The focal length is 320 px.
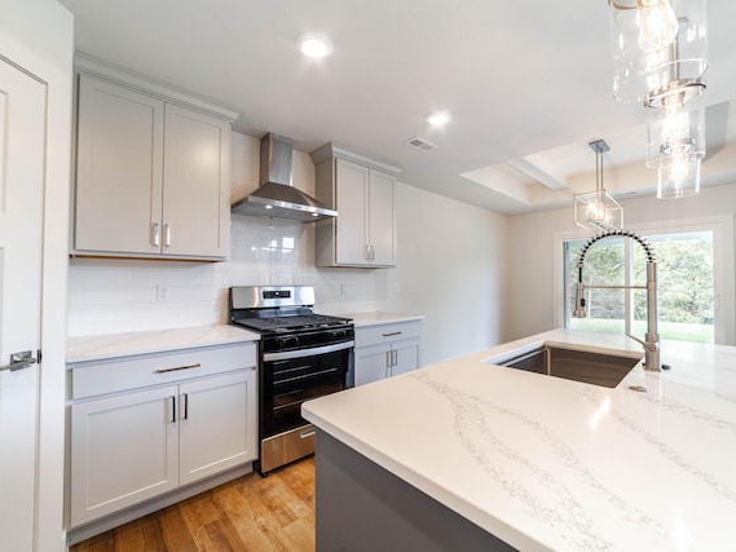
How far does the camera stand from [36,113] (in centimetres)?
119

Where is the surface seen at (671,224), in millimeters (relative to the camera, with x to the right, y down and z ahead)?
(3692, -633, 4096)

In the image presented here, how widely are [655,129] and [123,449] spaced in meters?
2.91

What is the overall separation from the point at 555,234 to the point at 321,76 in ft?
14.7

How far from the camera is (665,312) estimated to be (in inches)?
165

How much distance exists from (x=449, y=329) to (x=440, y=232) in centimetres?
130

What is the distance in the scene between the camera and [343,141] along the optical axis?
265 cm

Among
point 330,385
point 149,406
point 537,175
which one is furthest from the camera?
point 537,175

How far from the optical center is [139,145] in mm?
1801

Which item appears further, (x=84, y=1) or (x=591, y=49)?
(x=591, y=49)

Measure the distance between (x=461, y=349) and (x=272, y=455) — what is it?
3165mm

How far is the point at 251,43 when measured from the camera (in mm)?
1546

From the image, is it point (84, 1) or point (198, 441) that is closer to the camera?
point (84, 1)

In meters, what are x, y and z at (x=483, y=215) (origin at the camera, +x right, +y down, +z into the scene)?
(1.75, -0.94, 5.03)

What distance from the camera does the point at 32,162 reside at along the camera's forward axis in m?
1.18

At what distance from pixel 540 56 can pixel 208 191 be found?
204 centimetres

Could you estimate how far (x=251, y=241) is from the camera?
2.55m

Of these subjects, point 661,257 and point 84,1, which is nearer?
point 84,1

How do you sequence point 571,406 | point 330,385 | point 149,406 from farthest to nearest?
point 330,385
point 149,406
point 571,406

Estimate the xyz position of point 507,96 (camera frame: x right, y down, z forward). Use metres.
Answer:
(0.86, -1.12, 2.04)

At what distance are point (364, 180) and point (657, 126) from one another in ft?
6.52

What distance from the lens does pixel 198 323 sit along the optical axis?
2.27 metres

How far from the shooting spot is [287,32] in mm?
1493
